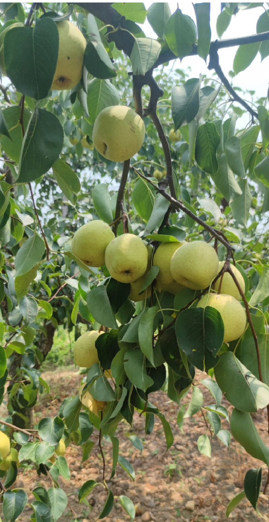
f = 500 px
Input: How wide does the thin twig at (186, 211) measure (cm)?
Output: about 0.7 cm
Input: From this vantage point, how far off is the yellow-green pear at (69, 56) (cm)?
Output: about 55.1 cm
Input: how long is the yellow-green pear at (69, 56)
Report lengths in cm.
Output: about 7.5 cm
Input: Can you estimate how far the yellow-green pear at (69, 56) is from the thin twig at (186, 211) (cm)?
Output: about 26.2 cm
